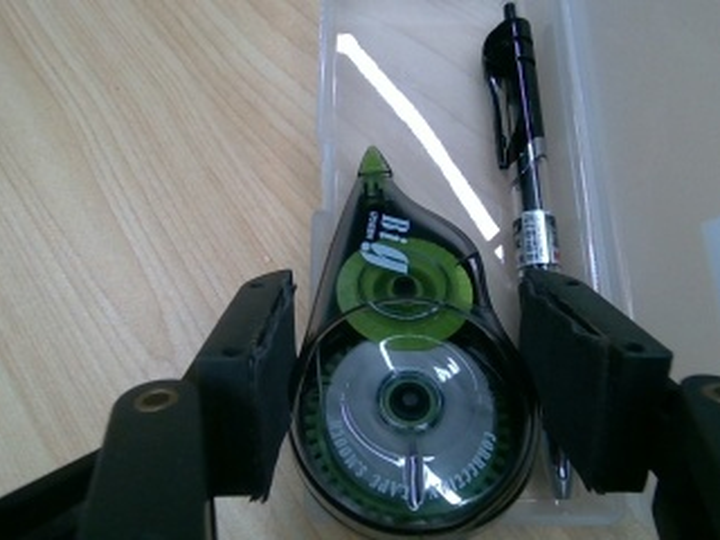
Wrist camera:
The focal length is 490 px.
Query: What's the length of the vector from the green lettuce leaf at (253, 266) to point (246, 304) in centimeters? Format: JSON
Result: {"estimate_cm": null}
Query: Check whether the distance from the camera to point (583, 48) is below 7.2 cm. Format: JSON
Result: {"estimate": false}
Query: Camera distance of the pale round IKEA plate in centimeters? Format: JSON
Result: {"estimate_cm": null}
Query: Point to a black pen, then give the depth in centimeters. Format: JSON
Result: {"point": [523, 145], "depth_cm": 14.2}
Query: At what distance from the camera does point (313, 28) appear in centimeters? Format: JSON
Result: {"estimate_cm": 16.7}
